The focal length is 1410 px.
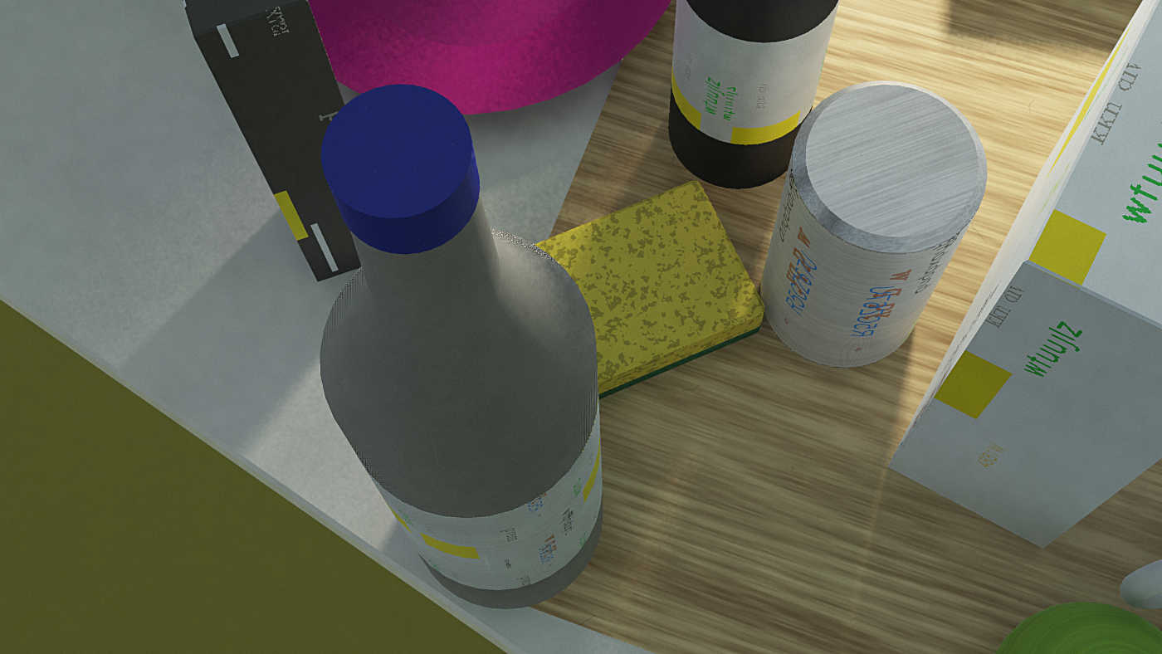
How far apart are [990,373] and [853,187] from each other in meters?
0.078

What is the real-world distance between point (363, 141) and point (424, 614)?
4.018 ft

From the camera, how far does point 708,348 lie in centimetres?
57.6

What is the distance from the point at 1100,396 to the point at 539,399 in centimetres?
17.2

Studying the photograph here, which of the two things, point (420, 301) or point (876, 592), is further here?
point (876, 592)

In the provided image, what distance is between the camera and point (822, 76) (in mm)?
627

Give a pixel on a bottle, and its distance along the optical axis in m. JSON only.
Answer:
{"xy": [459, 359], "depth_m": 0.338}

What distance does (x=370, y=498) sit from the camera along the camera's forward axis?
0.562 metres

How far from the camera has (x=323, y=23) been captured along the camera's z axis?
2.060ft

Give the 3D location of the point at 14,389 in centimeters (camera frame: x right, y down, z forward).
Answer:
(-62.6, 6.9, 155.2)

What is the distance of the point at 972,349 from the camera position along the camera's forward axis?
17.04 inches

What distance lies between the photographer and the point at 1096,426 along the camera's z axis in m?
0.433

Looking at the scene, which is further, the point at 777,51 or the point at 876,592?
the point at 876,592

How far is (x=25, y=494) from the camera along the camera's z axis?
4.948 feet

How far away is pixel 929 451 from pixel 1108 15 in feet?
0.799

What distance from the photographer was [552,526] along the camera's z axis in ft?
1.468

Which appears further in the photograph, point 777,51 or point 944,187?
point 777,51

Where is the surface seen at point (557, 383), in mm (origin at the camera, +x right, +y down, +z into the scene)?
(-6, 15, 365)

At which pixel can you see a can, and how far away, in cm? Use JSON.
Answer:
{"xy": [869, 220], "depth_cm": 46.7}
